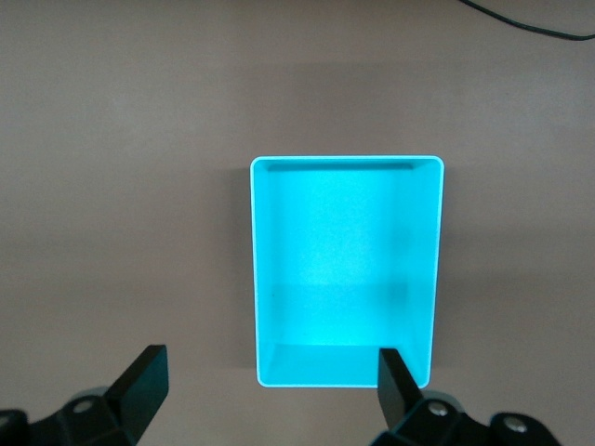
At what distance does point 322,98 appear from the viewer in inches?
20.89

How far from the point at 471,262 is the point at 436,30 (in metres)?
0.351

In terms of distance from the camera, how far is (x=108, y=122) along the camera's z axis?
21.54 inches

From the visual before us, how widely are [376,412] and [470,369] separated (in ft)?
0.571

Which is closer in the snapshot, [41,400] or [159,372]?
[159,372]

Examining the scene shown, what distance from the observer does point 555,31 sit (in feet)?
1.655

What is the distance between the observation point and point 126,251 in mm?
582

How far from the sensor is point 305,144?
543 millimetres

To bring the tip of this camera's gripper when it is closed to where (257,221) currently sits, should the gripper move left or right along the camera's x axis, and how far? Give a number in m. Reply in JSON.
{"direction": "left", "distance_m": 0.046}

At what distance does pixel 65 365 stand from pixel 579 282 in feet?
2.848

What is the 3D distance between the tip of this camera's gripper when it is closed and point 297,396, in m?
0.510

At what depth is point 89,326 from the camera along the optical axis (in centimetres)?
60.7

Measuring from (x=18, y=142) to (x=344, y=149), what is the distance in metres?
0.508

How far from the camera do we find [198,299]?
59.1cm

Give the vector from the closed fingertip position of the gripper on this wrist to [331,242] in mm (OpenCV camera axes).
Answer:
(60, -32, 399)

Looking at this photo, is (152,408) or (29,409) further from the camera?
(29,409)

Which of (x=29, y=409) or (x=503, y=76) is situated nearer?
(x=503, y=76)

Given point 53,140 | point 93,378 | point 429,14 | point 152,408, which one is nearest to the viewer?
point 152,408

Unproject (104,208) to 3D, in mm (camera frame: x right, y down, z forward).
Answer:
(-312, -25, 571)

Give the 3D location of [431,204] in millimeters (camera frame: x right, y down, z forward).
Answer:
(179, -27, 486)

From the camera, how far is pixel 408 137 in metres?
0.536

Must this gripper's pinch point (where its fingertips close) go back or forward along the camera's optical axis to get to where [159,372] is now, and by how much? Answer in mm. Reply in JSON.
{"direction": "back", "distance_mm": 20}

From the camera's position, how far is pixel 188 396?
62.4 centimetres

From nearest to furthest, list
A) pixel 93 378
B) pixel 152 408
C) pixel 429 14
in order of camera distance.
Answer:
1. pixel 152 408
2. pixel 429 14
3. pixel 93 378

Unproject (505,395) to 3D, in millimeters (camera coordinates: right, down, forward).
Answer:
(347, 289, 602)

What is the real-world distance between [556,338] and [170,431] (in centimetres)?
67.8

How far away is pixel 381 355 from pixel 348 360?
44.5cm
